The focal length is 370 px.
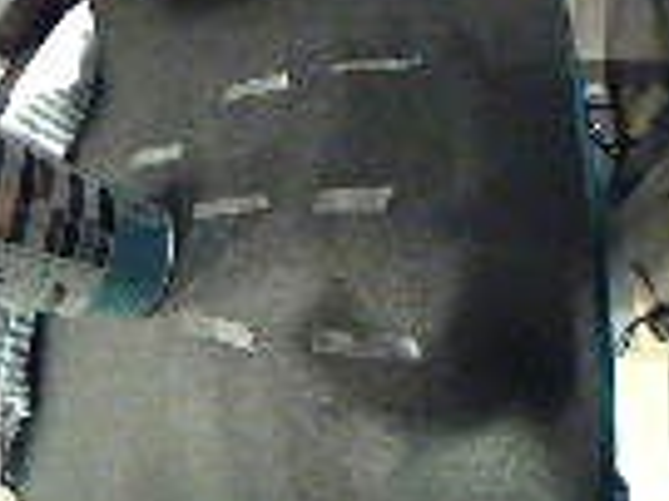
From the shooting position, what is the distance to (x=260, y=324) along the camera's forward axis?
0.182 m

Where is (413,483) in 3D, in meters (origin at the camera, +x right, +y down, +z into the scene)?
(0.026, 0.095, 0.136)

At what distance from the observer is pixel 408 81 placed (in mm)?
179

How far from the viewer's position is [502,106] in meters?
0.154

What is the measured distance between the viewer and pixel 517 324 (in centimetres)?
13.1

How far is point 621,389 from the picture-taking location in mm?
684

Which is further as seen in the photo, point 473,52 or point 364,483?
point 473,52

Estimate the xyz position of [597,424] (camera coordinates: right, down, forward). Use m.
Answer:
(0.095, 0.069, 0.109)

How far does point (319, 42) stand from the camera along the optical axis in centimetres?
21.2

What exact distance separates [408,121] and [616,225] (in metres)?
0.807

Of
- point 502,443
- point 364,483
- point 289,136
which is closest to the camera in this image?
point 502,443

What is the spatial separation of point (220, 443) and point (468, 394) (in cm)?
12.6

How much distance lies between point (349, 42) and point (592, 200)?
0.521 ft

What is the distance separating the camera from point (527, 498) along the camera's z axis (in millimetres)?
114

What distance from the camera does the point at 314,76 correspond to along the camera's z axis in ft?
0.673

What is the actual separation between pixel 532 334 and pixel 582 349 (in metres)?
0.021

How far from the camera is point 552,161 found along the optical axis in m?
0.139

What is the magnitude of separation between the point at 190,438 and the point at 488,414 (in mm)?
153

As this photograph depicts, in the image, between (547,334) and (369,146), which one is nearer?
(547,334)

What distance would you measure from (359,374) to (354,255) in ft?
0.169

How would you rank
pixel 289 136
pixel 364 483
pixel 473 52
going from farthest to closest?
1. pixel 289 136
2. pixel 473 52
3. pixel 364 483

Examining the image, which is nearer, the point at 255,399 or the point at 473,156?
the point at 473,156

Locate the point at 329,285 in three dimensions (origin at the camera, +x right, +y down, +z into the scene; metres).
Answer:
(-0.003, 0.015, 0.170)
